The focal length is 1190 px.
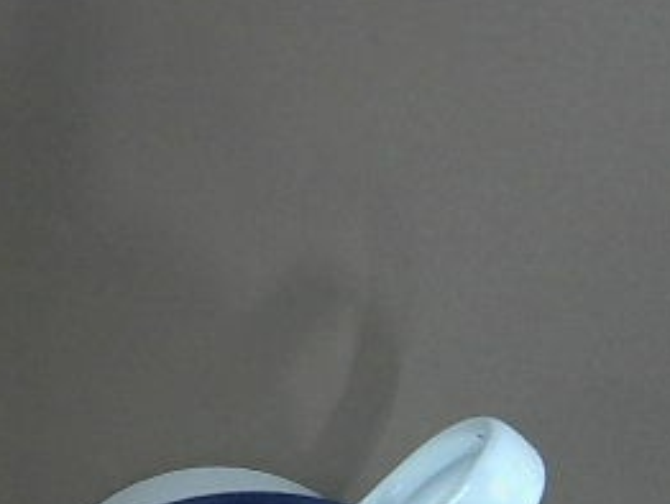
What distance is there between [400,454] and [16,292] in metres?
0.104

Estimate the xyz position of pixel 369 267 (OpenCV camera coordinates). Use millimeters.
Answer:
(8, 4, 303)

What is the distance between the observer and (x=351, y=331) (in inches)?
11.87

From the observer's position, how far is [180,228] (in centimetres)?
29.7

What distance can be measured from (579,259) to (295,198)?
7.3cm

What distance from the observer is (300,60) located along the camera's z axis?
0.997 ft

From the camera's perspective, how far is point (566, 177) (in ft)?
1.023

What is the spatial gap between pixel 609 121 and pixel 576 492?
94 millimetres

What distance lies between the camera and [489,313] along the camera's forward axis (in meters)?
0.307

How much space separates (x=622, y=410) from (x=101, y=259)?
0.137 metres

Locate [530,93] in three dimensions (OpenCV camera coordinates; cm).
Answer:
(4.9, -4.0, 31.2)

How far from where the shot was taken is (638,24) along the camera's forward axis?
0.317m

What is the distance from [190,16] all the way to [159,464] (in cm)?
11.3

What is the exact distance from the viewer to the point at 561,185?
312mm

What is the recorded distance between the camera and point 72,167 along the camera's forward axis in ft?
0.964

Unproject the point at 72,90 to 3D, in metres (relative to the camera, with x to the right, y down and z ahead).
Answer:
(-0.066, -0.041, 0.295)

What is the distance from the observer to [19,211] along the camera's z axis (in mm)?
291

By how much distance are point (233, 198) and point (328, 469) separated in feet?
0.237
